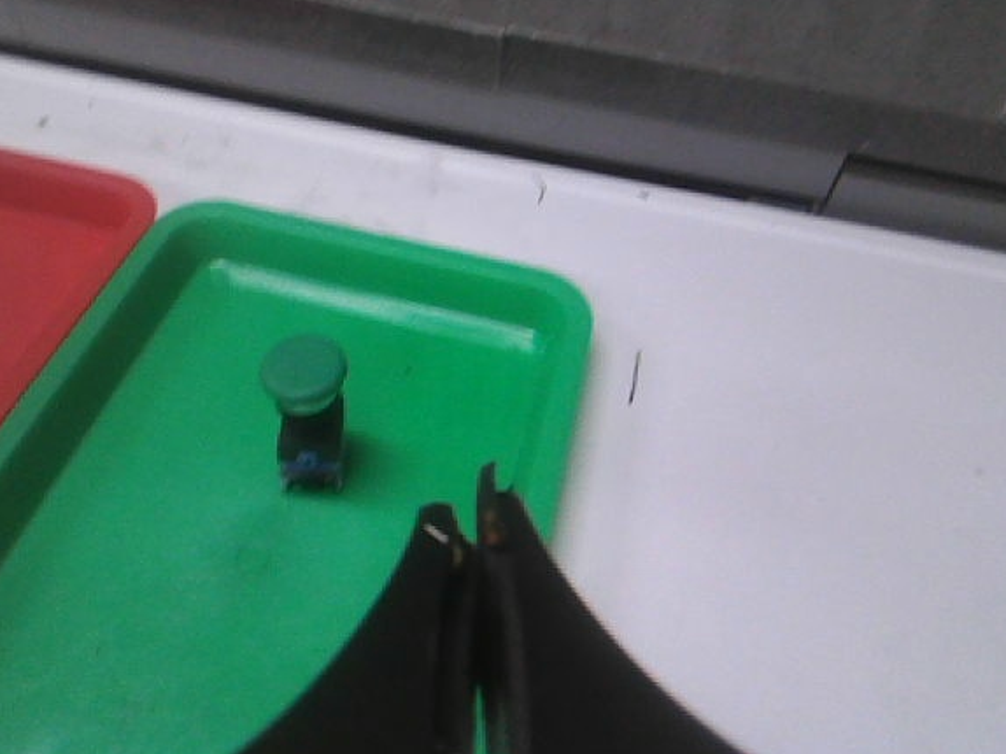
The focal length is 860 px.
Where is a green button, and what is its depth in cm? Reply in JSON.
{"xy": [305, 365], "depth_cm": 37.8}
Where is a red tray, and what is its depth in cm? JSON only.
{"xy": [13, 237], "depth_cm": 52.7}
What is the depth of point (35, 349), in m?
0.433
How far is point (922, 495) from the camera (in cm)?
44.0
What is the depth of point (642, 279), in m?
0.536
